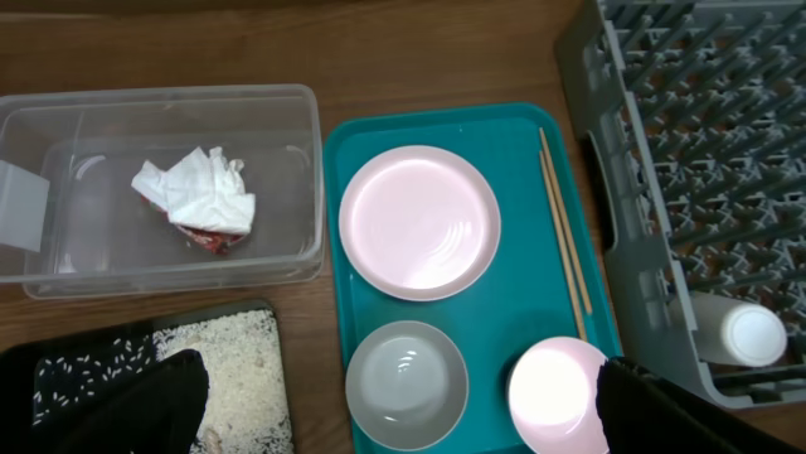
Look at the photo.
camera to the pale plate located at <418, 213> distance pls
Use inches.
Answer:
roughly 19.3 inches
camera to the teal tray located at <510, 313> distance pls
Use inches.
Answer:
roughly 18.6 inches
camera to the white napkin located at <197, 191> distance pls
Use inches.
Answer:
roughly 16.8 inches
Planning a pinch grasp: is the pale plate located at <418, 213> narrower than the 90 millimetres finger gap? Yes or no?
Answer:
no
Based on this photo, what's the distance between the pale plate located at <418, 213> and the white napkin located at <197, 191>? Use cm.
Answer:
roughly 24.4 centimetres
